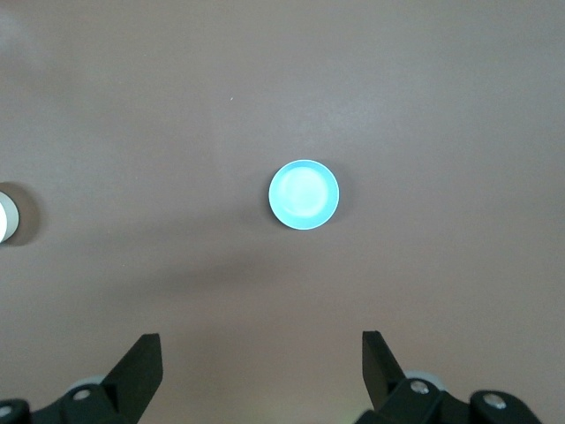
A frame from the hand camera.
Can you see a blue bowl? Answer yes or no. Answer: yes
